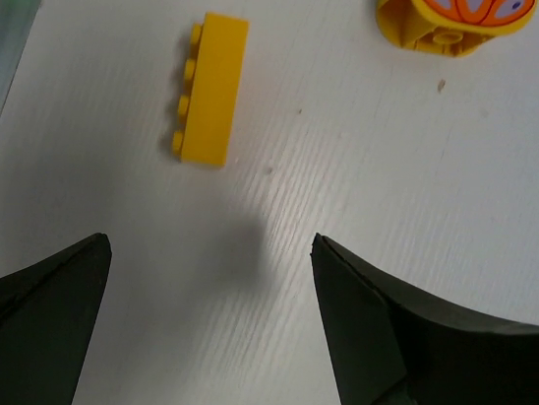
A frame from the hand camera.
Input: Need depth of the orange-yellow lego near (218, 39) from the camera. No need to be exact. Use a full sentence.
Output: From the lens, the orange-yellow lego near (218, 39) is about 0.17 metres away.
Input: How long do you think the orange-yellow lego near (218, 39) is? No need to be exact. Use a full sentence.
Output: The maximum extent of the orange-yellow lego near (218, 39) is roughly 0.06 metres.
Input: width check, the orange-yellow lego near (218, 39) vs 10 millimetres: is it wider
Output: yes
